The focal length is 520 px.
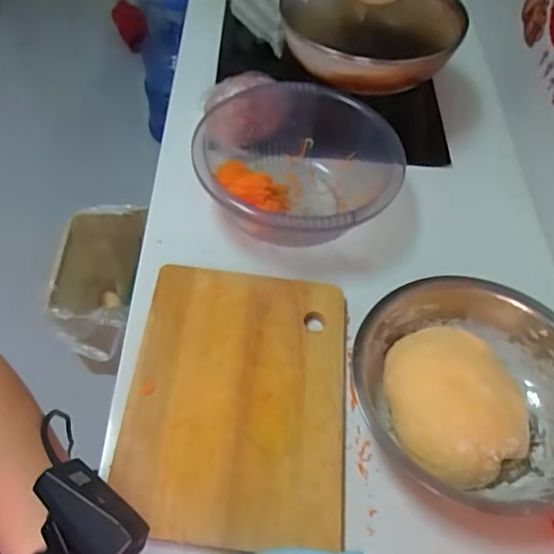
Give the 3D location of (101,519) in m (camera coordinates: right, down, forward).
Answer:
(-0.098, 0.135, 0.272)

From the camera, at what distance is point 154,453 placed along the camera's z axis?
569 millimetres

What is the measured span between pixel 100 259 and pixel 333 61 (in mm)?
539

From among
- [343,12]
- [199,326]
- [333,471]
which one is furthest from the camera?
[343,12]

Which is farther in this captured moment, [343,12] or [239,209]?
[343,12]

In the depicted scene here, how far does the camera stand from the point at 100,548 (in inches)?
10.42

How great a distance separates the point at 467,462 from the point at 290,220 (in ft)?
1.137

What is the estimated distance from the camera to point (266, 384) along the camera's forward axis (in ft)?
2.078

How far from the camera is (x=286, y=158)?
896mm

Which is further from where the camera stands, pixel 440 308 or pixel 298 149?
pixel 298 149

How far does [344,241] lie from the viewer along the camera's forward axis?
0.789 meters

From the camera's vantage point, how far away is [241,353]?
650 mm

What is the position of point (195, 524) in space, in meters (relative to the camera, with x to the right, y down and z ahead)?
(-0.087, 0.263, 0.529)

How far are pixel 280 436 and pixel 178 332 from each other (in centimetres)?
18.1

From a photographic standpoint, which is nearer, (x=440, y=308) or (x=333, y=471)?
(x=333, y=471)

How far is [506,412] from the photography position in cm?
60.0

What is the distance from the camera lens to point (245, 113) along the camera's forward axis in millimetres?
844

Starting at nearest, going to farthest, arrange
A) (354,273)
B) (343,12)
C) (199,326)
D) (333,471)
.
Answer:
(333,471), (199,326), (354,273), (343,12)

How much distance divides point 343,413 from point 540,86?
64.5 centimetres

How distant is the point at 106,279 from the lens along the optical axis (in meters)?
1.046

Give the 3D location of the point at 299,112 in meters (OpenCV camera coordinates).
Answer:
(0.030, -0.252, 0.852)

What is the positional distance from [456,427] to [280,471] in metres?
0.200

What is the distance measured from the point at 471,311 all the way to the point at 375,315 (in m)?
0.141
